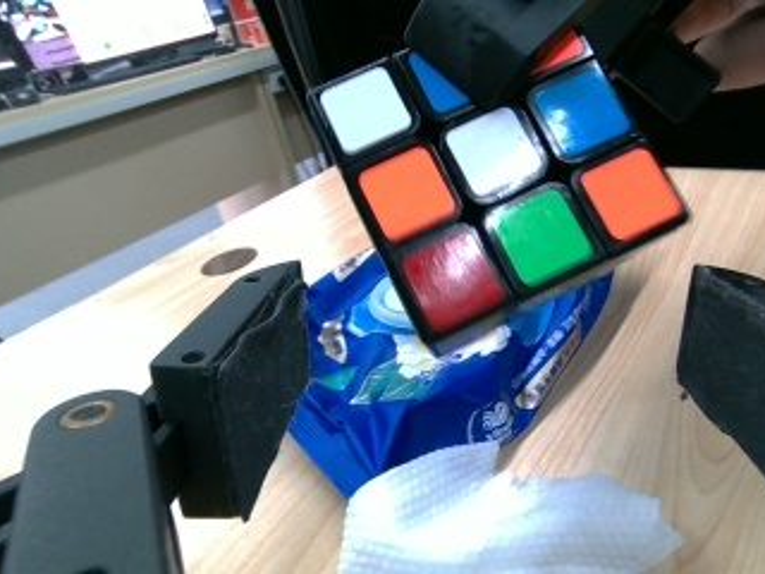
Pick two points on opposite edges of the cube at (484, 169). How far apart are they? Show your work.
Physical span ~ 5.5 cm
Opposite edges: (367, 227), (620, 102)
Span in the image = sqrt((620 - 367)**2 + (227 - 102)**2) = 282 px
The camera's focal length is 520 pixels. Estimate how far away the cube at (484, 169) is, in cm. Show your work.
Depth = focal length * physical span / span in the image = 520 * 5.5 / 282 = 10.1 cm
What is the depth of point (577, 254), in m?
0.10
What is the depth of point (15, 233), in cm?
126.6
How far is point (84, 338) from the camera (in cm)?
37.4
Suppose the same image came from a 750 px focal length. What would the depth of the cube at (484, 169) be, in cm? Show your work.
Depth = focal length * physical span / span in the image = 750 * 5.5 / 282 = 14.6 cm
